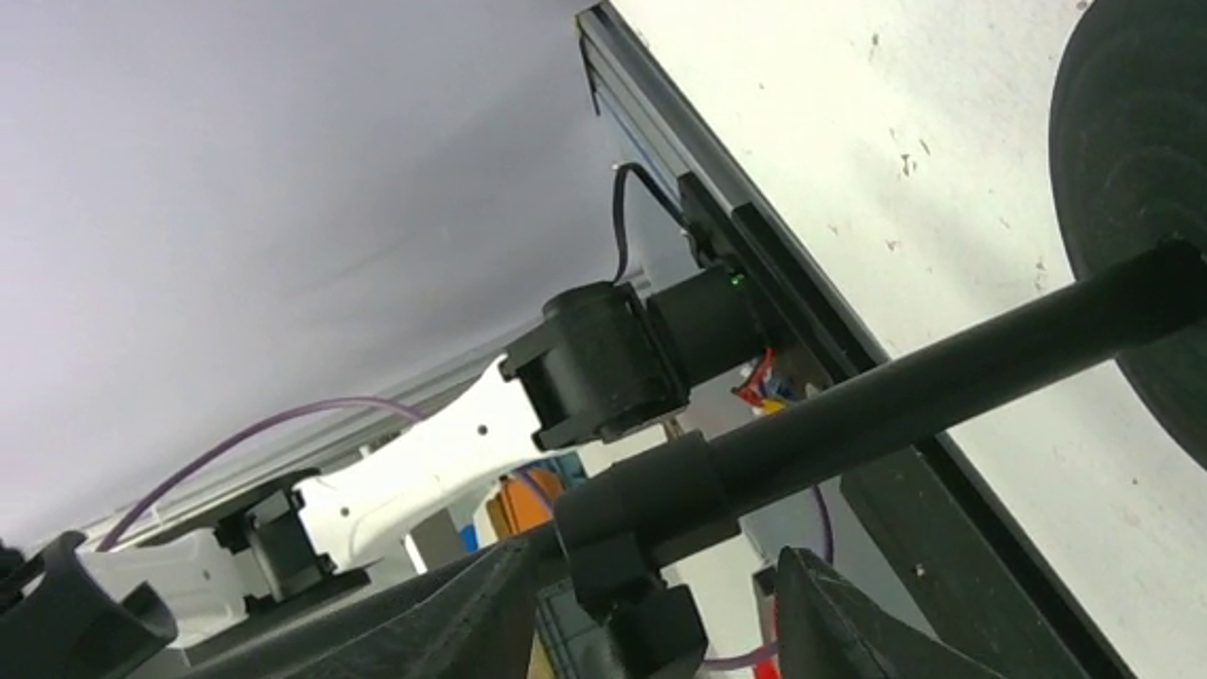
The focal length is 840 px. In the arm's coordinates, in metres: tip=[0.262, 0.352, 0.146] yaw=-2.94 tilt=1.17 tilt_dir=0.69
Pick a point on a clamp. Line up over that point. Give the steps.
Clamp: at (637, 525)
Spot straight below the gripper: (655, 552)
Offset right in the image ≈ -0.005 m
Offset up in the image ≈ 0.000 m
Image right, in the arm's axes = (cos(yaw), sin(yaw)) = (cos(-2.94), sin(-2.94)) = (-0.980, -0.200)
Image up, in the arm's axes = (-sin(yaw), cos(yaw)) = (0.200, -0.980)
Move = offset right × image right + offset up × image up = -0.005 × (-0.980, -0.200) + 0.000 × (0.200, -0.980) = (0.005, 0.001) m
New position = tip + move = (0.262, 0.352) + (0.005, 0.001) = (0.267, 0.353) m
Length of the move = √(0.005² + 0.001²) = 0.005 m
Lined up already (within 0.02 m)? 0.005 < 0.02, so yes
